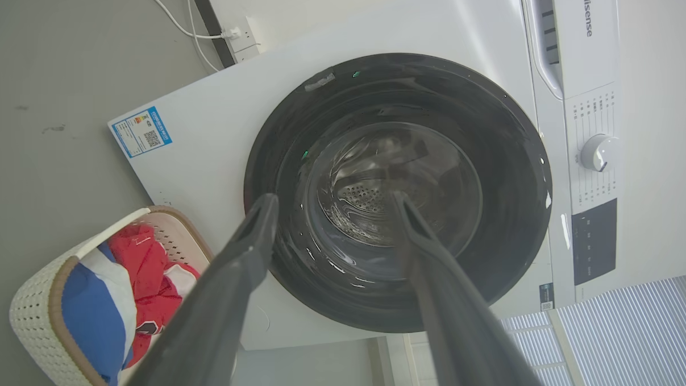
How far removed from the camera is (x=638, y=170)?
17.35 inches

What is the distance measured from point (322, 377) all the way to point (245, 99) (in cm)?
109.2

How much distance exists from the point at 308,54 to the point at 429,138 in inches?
9.05

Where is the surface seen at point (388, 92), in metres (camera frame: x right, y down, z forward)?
(0.066, -0.147, 0.402)

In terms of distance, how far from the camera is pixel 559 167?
43.3cm

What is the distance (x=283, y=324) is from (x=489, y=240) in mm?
481

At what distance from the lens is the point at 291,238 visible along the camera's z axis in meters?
0.511

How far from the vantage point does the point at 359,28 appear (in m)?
0.384

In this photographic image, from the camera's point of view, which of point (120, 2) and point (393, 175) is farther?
point (120, 2)

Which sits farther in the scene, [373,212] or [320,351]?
[320,351]

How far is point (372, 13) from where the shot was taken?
0.374m

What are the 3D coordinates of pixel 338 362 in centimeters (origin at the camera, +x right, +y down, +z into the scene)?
(-2.1, 76.8, 128.1)

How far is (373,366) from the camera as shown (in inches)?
68.66

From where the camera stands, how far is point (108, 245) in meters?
0.402

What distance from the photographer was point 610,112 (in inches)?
15.77

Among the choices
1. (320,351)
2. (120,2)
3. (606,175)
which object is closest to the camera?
(606,175)

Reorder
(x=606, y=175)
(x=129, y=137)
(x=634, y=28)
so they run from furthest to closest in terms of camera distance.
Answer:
(x=129, y=137), (x=606, y=175), (x=634, y=28)

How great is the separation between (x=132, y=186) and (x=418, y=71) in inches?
22.86

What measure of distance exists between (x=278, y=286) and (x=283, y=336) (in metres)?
0.158

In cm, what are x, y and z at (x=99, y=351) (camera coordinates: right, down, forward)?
(-29.7, 19.4, 33.4)

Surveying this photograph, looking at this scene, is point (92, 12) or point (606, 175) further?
point (92, 12)

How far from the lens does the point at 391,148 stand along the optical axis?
47.4cm

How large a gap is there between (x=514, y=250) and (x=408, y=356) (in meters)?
1.840
